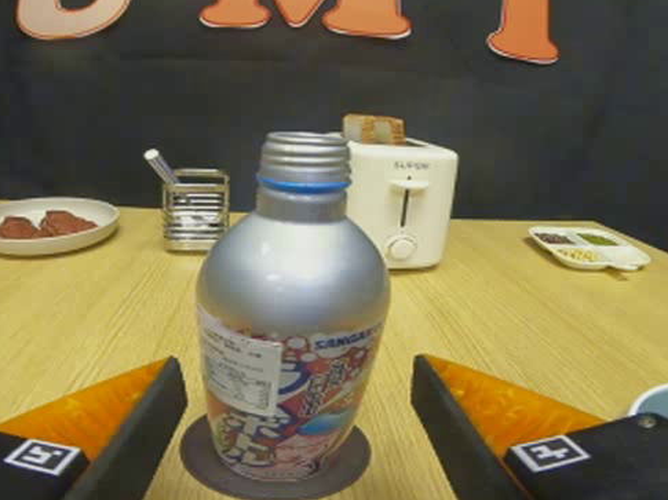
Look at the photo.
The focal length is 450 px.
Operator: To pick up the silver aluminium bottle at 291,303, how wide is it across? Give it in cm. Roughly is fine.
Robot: 6 centimetres
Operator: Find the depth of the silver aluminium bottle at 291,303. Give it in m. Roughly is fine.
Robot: 0.13 metres
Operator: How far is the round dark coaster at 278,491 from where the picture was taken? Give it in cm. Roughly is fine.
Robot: 17 centimetres
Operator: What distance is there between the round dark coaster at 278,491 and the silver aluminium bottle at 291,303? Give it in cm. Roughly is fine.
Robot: 12 centimetres
